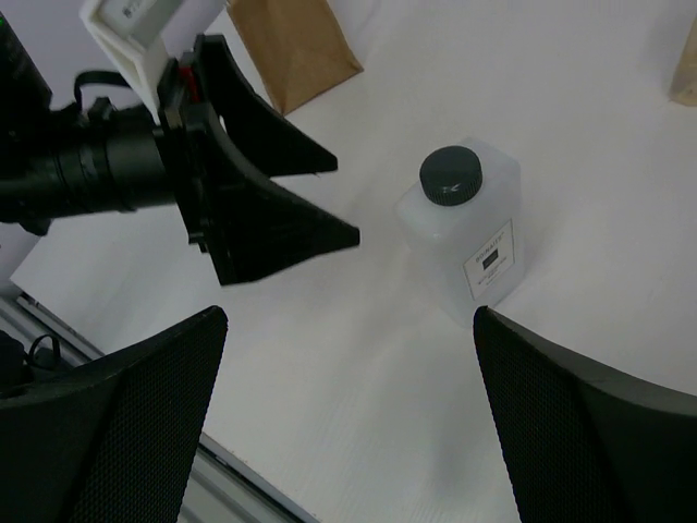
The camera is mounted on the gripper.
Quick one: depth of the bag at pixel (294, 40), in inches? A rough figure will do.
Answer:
~21 in
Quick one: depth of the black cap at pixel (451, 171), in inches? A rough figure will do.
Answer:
~10 in
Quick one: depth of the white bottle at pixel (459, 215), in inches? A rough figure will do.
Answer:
~10 in
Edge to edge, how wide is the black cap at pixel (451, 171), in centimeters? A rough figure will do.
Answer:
~3 cm
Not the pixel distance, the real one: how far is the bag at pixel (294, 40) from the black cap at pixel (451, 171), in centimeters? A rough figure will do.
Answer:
~40 cm
